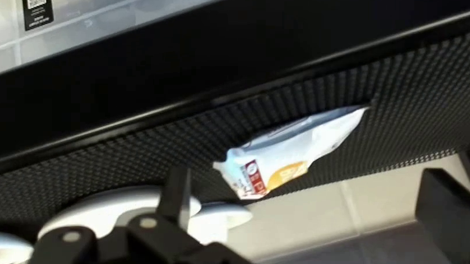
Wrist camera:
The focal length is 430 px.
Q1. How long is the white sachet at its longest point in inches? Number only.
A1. 3.2

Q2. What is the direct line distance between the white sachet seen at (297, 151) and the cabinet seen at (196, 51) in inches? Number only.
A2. 3.2

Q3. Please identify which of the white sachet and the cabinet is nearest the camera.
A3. cabinet

